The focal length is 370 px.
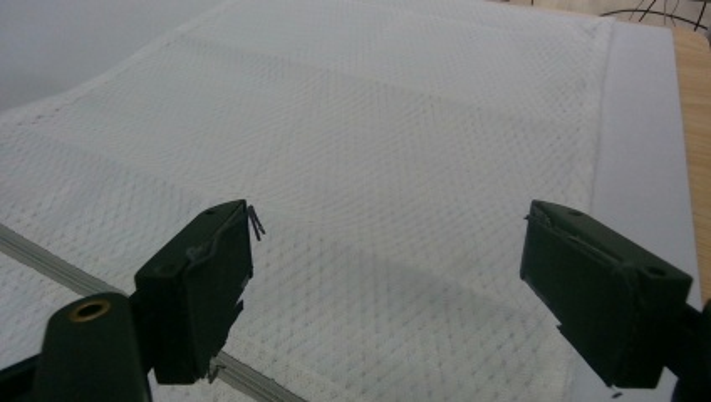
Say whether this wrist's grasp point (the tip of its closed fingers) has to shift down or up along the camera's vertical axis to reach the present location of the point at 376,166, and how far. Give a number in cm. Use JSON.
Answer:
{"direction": "up", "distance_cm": 3.1}

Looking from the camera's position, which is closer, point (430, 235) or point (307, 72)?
point (430, 235)

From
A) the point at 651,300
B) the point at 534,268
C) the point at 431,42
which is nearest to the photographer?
the point at 651,300

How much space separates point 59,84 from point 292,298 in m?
0.287

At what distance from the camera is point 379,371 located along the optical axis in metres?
0.153

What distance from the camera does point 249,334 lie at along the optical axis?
163 millimetres

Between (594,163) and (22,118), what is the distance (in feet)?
1.330

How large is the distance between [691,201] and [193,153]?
31.3 cm

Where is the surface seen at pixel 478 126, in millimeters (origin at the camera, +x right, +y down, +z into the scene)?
(88, -53, 256)

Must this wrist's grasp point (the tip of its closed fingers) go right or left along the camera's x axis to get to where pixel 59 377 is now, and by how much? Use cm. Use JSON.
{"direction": "left", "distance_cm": 5.0}

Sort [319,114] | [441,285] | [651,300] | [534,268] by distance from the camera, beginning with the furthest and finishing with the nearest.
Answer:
[319,114], [441,285], [534,268], [651,300]

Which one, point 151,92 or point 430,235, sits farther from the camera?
point 151,92

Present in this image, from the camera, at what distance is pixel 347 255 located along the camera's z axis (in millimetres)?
189

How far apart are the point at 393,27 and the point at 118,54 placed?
0.256 metres

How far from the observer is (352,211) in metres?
0.207

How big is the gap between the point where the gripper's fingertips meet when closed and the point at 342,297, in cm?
7.4

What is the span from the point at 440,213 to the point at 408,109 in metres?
0.097

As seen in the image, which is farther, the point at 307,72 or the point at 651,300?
the point at 307,72

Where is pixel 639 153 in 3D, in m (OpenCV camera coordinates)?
(0.190, -0.032, 0.240)

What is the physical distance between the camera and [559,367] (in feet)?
0.505

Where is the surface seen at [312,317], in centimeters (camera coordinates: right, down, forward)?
(-1.9, 5.3, 16.8)

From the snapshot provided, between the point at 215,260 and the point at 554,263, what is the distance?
0.077 metres

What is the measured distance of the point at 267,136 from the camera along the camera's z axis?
9.86 inches

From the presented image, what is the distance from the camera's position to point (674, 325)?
6.5 centimetres

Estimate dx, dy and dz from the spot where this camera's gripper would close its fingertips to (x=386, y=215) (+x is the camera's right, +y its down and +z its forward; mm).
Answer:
(9, -1, 93)

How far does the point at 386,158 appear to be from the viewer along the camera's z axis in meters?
0.235

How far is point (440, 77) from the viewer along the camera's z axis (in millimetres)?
295
